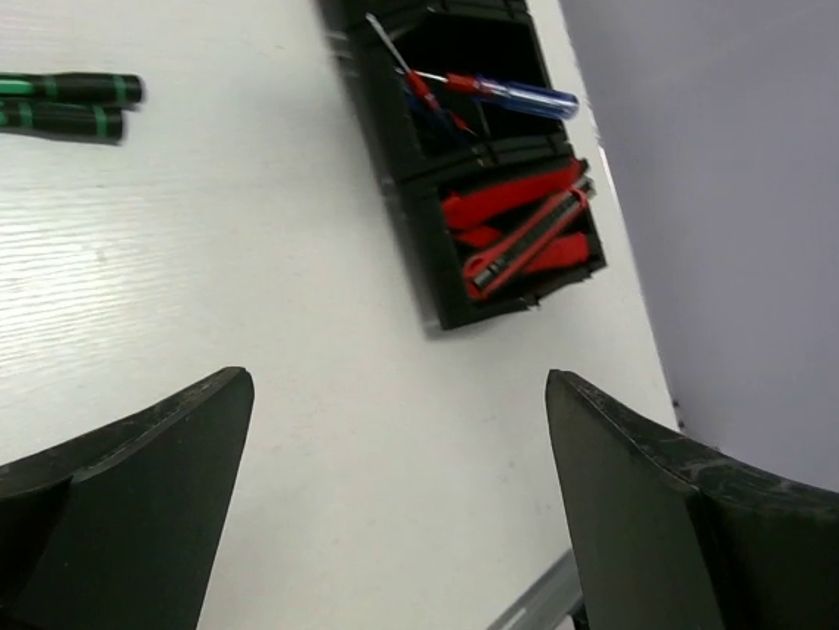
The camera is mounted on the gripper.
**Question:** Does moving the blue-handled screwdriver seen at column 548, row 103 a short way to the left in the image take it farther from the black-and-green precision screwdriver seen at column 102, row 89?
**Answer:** no

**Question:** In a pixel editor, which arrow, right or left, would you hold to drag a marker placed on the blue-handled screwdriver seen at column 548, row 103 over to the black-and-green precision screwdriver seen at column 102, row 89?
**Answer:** left

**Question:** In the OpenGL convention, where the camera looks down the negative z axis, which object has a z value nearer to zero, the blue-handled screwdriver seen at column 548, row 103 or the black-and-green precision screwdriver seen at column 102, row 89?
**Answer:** the black-and-green precision screwdriver

